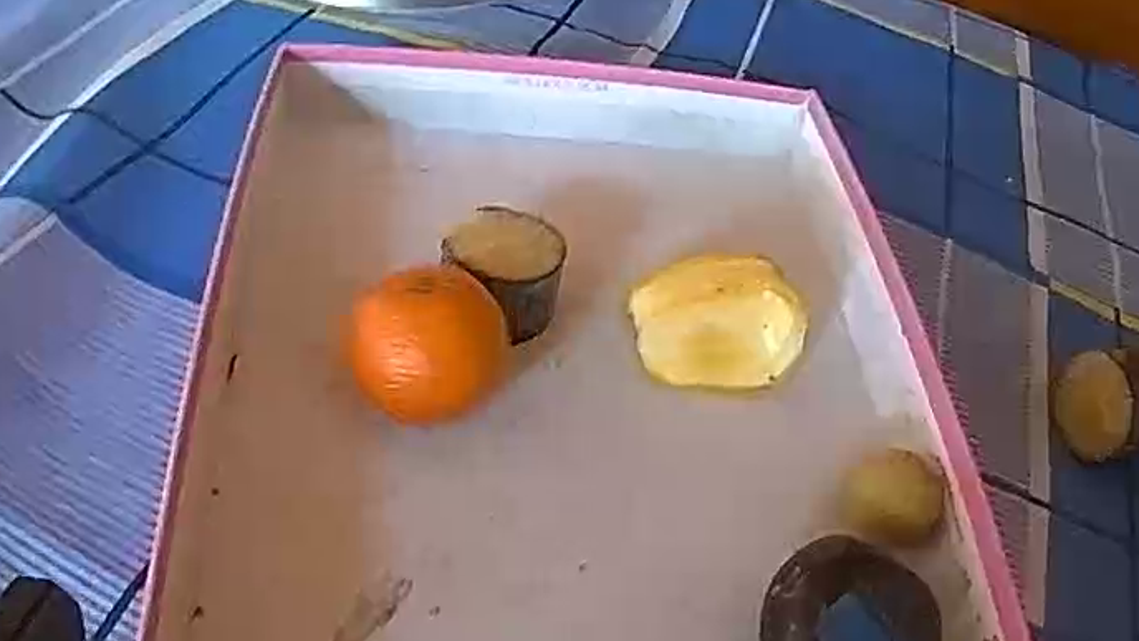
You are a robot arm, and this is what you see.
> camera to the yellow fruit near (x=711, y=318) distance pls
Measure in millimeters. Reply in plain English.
The distance from the camera to the yellow fruit near (x=711, y=318) is 270 millimeters.
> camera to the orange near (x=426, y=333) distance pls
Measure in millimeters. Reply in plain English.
The distance from the camera to the orange near (x=426, y=333) is 240 millimeters.
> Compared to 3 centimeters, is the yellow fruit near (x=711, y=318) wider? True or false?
True.
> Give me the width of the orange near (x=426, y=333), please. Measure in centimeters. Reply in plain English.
To grasp the orange near (x=426, y=333), the gripper must open about 3.8 centimeters.
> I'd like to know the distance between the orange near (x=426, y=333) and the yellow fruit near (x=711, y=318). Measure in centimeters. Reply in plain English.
From the orange near (x=426, y=333) to the yellow fruit near (x=711, y=318) it is 8.2 centimeters.
